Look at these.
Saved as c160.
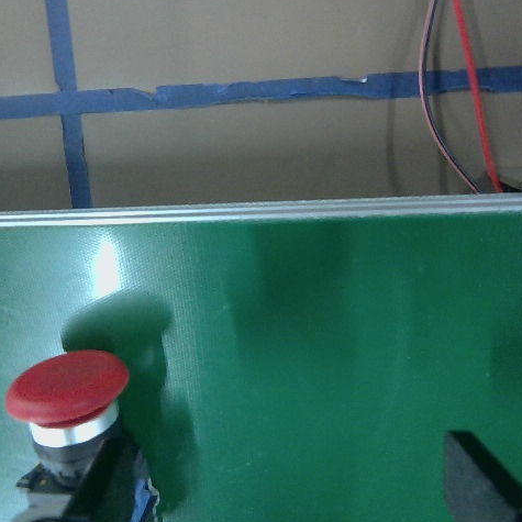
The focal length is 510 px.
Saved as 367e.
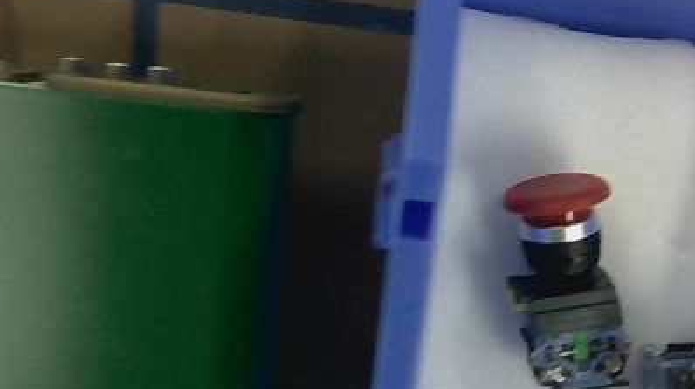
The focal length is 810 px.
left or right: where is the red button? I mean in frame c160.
Left

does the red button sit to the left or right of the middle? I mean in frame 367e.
Right

